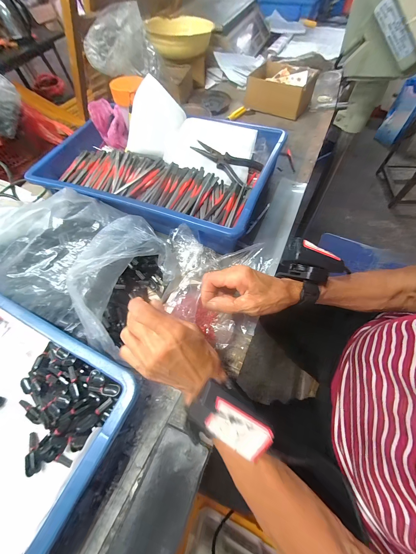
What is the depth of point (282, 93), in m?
0.55
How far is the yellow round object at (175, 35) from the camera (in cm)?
63.8
